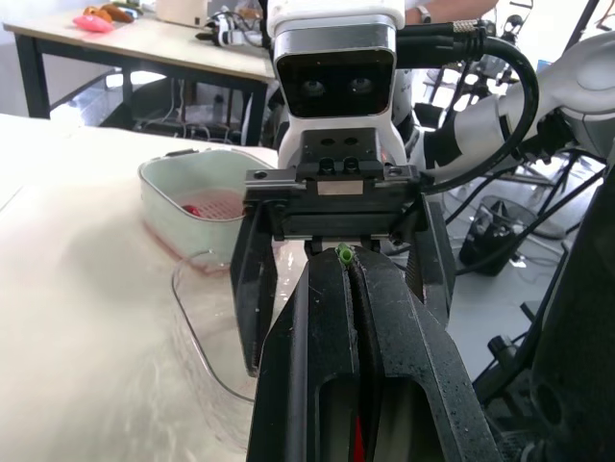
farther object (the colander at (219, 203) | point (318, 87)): colander at (219, 203)
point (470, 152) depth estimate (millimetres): 353
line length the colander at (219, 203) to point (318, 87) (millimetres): 369
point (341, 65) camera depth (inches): 5
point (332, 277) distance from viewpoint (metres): 0.08
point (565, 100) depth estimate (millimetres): 284
